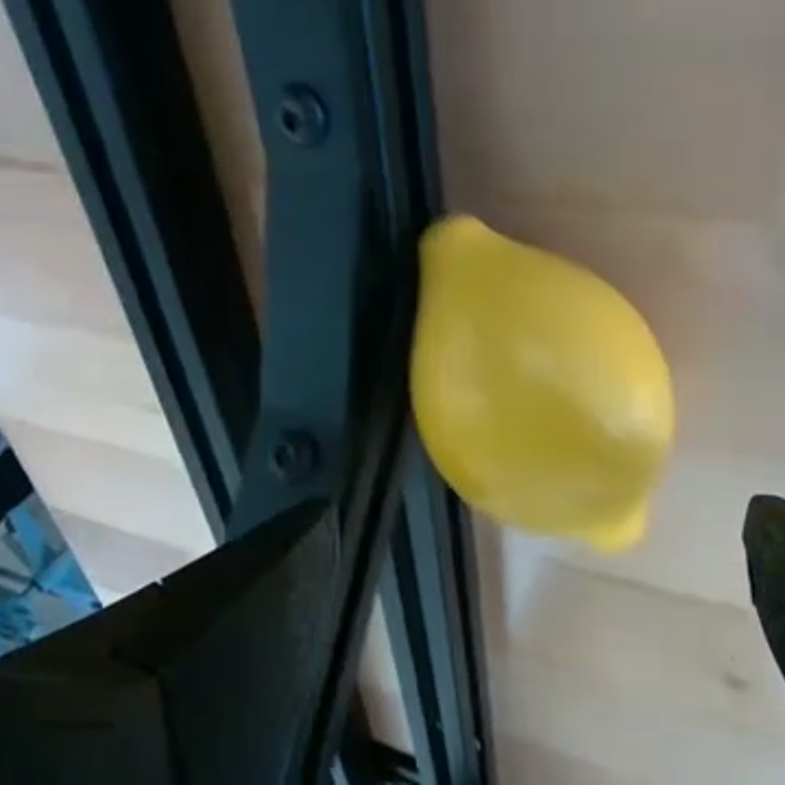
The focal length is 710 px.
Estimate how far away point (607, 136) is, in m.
0.115
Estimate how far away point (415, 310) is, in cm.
11.2
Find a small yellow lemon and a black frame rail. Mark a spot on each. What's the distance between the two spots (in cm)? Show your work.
Small yellow lemon: pixel (541, 411), depth ≈ 10.4 cm
Black frame rail: pixel (325, 328), depth ≈ 10.6 cm
Gap in the image plane ≈ 3.4 cm
Depth gap = 10.6 − 10.4 = 0.2 cm
Straight-line distance = √(gap in the image plane² + depth gap²) = √(3.4² + 0.2²) = 3.4 cm
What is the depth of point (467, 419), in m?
0.104
